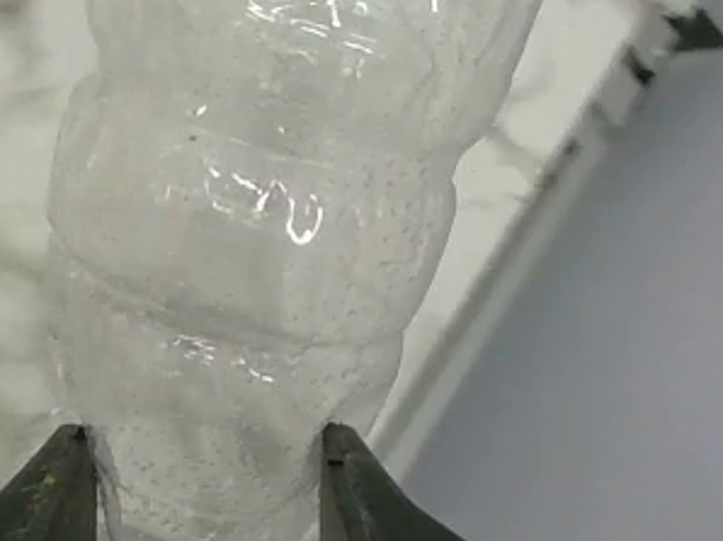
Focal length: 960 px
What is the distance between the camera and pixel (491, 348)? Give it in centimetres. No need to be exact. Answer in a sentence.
From the viewpoint of this photo, pixel (491, 348) is 33cm away.
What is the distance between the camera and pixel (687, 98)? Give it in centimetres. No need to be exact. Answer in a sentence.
From the viewpoint of this photo, pixel (687, 98) is 38cm away.
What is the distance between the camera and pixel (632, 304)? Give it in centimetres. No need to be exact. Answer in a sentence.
From the viewpoint of this photo, pixel (632, 304) is 36cm away.
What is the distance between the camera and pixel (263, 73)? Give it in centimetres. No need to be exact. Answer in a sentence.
From the viewpoint of this photo, pixel (263, 73) is 15cm away.
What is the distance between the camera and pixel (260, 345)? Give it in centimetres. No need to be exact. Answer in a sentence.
From the viewpoint of this photo, pixel (260, 345) is 15cm away.
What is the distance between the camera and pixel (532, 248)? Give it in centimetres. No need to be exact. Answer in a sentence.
From the viewpoint of this photo, pixel (532, 248) is 34cm away.
